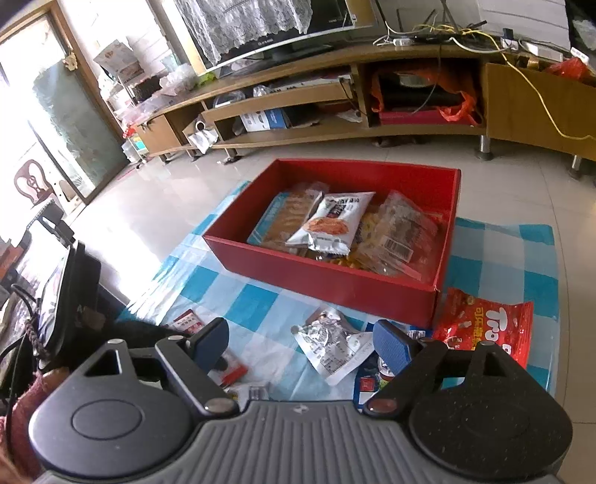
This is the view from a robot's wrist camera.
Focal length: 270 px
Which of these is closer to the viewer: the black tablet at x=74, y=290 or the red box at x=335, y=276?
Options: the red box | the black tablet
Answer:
the black tablet
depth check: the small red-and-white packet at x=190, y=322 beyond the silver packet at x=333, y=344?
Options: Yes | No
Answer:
Yes
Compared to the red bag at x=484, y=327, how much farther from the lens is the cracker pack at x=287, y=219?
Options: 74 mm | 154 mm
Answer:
154 mm
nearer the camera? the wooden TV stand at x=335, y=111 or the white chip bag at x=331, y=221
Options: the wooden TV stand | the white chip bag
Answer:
the white chip bag
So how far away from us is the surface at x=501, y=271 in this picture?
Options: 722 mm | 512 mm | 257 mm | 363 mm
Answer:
257 mm
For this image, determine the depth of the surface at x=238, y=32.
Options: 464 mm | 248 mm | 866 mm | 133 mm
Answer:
866 mm
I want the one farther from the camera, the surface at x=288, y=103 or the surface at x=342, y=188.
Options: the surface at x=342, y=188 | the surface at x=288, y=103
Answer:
the surface at x=288, y=103
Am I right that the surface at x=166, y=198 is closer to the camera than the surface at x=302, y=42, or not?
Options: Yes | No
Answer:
No
